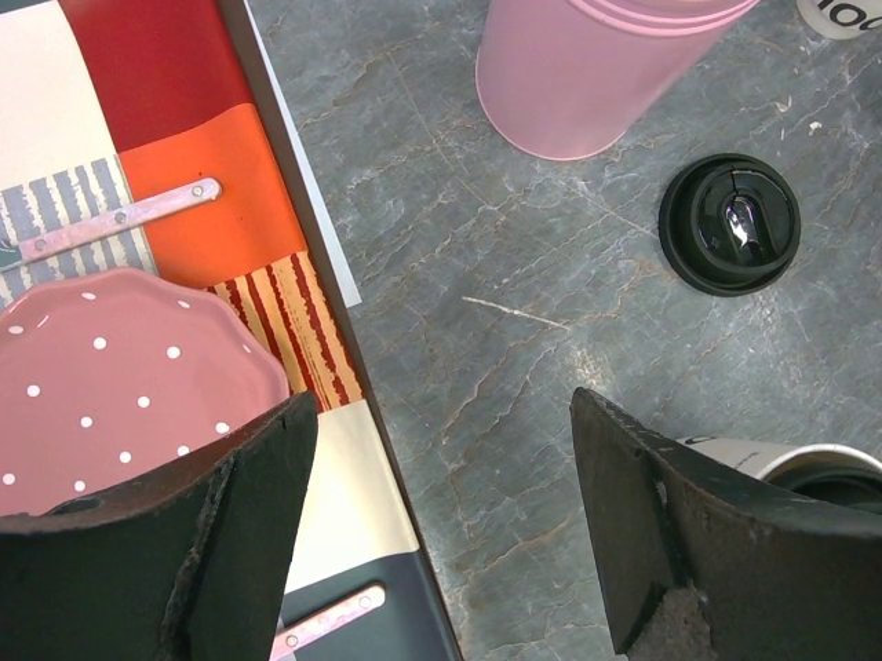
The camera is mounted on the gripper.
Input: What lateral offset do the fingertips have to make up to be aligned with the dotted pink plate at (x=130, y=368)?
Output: 17.8 cm to the left
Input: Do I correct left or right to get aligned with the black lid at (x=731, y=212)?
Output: right
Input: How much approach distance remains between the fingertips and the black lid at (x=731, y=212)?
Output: 17.9 cm
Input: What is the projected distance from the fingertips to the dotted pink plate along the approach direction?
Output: 9.7 cm
